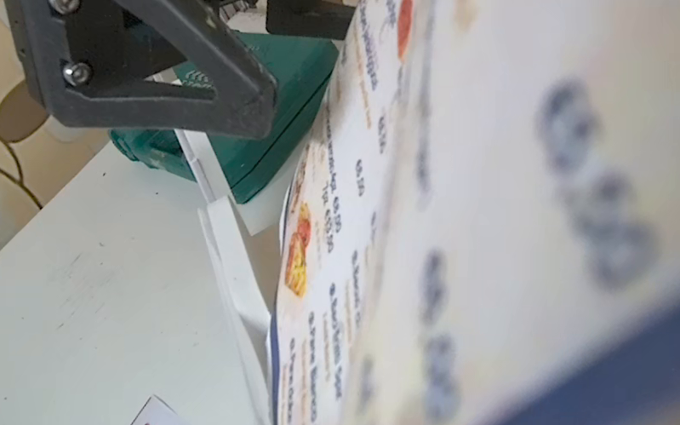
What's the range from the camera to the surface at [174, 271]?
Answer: roughly 55.0cm
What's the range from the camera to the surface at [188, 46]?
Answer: roughly 14.5cm
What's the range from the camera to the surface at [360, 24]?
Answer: roughly 15.4cm
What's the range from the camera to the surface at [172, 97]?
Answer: roughly 16.0cm
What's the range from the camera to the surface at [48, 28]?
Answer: roughly 16.5cm
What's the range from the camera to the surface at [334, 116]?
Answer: roughly 16.1cm
